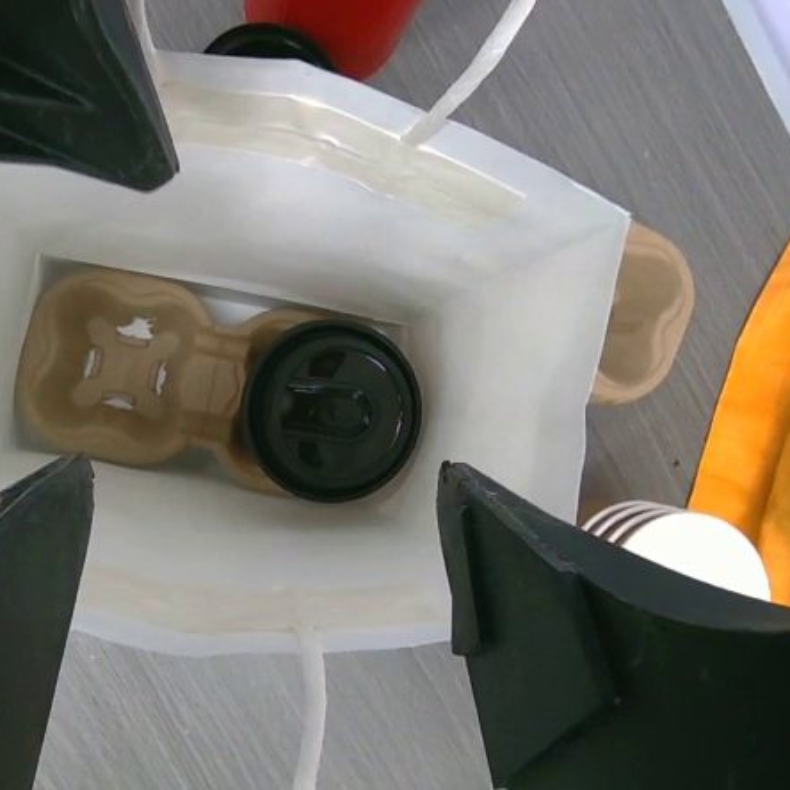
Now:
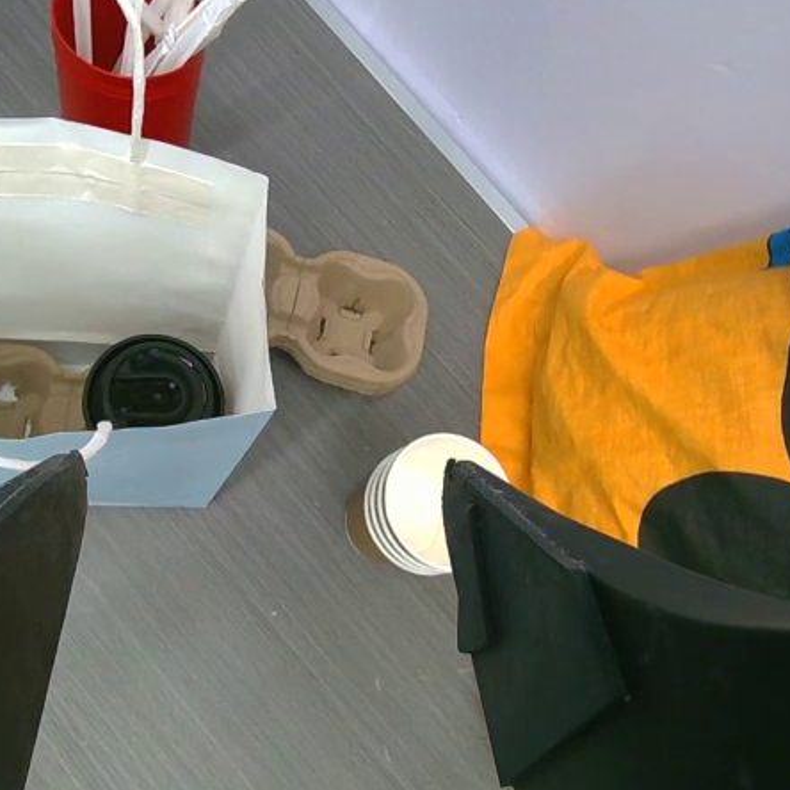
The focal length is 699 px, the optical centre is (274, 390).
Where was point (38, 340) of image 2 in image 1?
[188, 279]
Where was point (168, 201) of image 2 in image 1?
[436, 194]
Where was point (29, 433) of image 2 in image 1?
[162, 381]
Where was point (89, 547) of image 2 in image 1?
[216, 524]
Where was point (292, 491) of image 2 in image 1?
hidden
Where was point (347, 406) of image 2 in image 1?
hidden
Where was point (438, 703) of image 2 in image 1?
hidden
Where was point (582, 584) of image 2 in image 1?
on the gripper
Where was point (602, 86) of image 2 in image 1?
out of view
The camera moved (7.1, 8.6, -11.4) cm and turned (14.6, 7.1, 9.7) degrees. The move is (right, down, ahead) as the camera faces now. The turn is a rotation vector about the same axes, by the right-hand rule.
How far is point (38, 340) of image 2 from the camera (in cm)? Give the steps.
Same point in image 1: (188, 279)
Lens distortion: small
With the camera's turn undone = (188, 279) rotated by (-14.6, -7.1, -9.7) degrees = (96, 481)
Disparity in y = 481 - 340 = 141 px
Pixels from centre = 481 - 390 = 91 px
Depth = (focal length · move down - pixels from centre · move ahead) / disparity = (699 · 8.6 - 91 · (-11.4)) / 141 = (6011.4 - (-1037.4)) / 141 = 7048.8 / 141 = 50.0 cm
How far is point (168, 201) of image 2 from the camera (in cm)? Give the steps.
Same point in image 1: (436, 194)
Lens distortion: small
With the camera's turn undone = (436, 194) rotated by (-14.6, -7.1, -9.7) degrees = (324, 363)
Disparity in y = 363 - 201 = 162 px
Pixels from centre = 363 - 390 = -27 px
Depth = (focal length · move down - pixels from centre · move ahead) / disparity = (699 · 8.6 - (-27) · (-11.4)) / 162 = (6011.4 - 307.8) / 162 = 5703.6 / 162 = 35.2 cm
